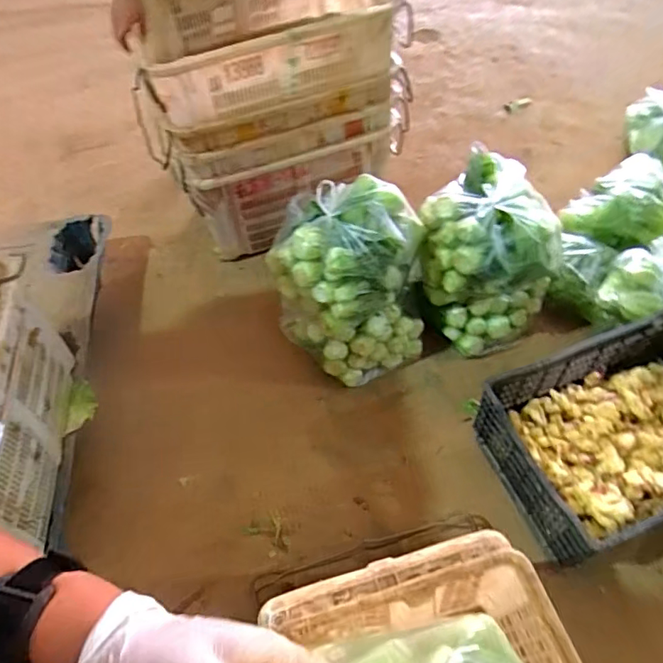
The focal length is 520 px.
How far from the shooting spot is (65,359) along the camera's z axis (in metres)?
1.270

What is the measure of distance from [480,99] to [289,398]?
160.2 cm

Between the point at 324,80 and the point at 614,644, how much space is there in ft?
4.717

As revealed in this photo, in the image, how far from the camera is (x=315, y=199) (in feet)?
4.015

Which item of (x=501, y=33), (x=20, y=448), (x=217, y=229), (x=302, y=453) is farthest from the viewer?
(x=501, y=33)

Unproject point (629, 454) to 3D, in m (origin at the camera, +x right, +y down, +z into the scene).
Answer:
(0.657, 0.271, 1.139)

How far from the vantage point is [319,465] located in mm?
1306

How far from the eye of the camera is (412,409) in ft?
4.527

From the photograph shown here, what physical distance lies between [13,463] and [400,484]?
0.824 metres

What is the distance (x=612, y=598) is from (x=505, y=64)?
2.225 meters

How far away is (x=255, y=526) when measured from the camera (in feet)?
3.998

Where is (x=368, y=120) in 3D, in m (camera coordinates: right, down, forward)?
(0.104, -0.601, 1.473)

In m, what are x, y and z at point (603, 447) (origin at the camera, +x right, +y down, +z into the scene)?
(0.606, 0.258, 1.151)

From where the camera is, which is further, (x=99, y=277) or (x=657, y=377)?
(x=99, y=277)

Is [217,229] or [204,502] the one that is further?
[217,229]

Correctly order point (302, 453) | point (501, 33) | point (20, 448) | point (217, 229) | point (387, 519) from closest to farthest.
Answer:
1. point (20, 448)
2. point (387, 519)
3. point (302, 453)
4. point (217, 229)
5. point (501, 33)

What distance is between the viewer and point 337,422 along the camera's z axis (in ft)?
4.506

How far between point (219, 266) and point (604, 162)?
5.036 feet

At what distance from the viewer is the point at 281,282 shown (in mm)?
1283

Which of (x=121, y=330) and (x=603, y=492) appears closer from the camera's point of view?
(x=603, y=492)

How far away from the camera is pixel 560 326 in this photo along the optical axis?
1492 mm

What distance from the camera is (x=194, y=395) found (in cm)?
148.8

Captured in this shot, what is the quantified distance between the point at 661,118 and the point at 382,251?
140.6 centimetres
